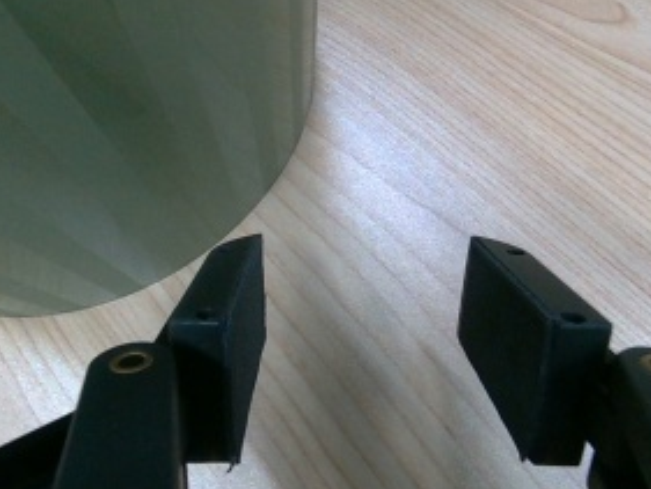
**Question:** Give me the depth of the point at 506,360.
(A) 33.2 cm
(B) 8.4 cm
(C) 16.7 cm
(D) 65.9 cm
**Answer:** B

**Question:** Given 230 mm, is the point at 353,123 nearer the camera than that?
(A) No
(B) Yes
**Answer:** B

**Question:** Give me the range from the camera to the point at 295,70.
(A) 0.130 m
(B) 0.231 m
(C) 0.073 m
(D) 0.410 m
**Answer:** A

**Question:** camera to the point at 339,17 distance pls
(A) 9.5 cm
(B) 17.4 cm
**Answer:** B

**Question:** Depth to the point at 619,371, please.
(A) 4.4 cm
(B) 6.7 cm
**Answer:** B

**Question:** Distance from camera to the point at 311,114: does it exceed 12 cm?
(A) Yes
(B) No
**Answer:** A

